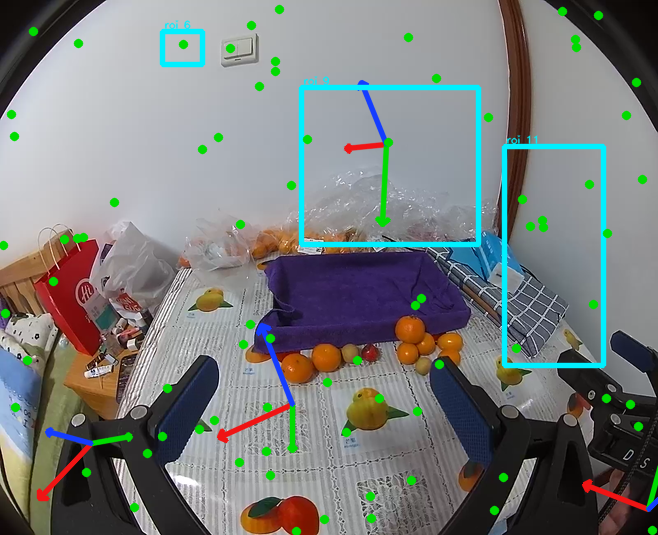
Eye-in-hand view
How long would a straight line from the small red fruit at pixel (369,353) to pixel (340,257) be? 23.9 centimeters
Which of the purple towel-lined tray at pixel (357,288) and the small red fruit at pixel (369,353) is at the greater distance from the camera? The purple towel-lined tray
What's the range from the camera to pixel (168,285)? 59.4 centimeters
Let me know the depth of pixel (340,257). 52.2 centimeters
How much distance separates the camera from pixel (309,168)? 57.4 centimeters
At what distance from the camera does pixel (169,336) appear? 37.1 centimeters
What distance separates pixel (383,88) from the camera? 47.0 centimeters
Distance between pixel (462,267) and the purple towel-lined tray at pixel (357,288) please 22.7 centimeters
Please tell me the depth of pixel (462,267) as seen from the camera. 47.1 centimeters
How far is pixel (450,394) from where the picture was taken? 8.7 centimeters
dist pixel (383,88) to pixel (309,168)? 28.8 centimeters
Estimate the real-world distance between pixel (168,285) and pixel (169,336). 28.7 centimeters
